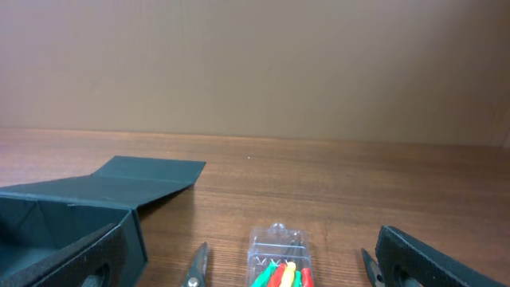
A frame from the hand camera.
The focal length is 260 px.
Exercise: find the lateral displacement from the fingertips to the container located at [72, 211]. Left 20.4 cm.
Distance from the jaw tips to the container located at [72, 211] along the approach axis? 15.6 cm.
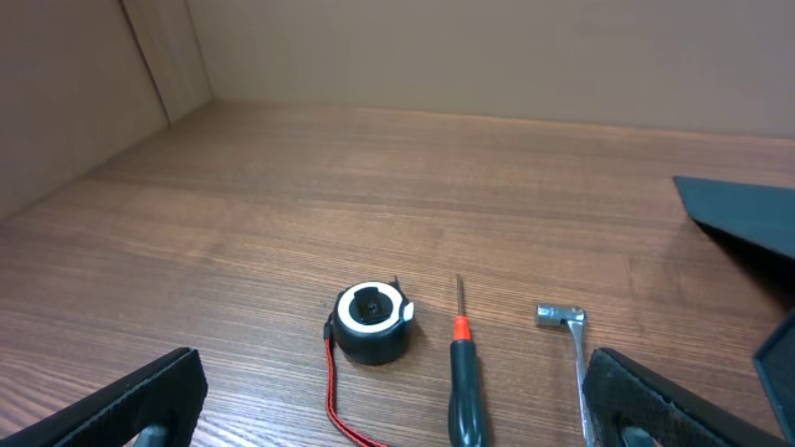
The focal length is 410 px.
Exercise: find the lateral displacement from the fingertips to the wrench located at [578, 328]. Right 12.7 cm.
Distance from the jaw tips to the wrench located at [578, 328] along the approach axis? 15.2 cm.
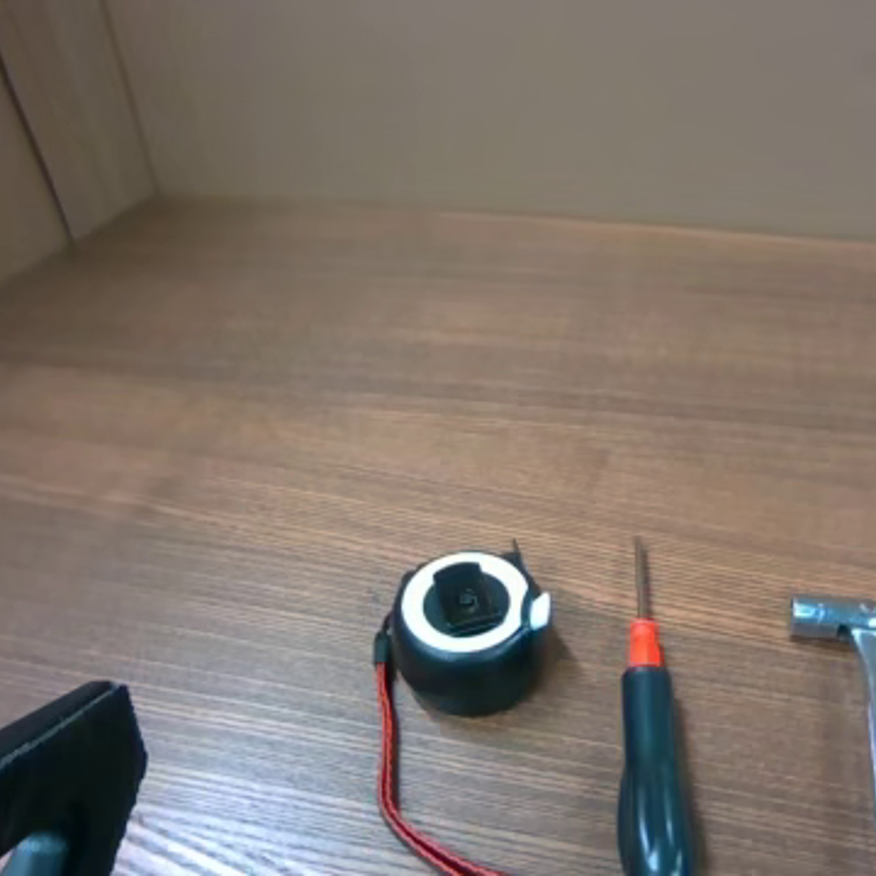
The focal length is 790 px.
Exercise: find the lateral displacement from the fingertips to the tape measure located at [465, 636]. Left 1.8 cm.
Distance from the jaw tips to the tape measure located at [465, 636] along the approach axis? 13.7 cm.
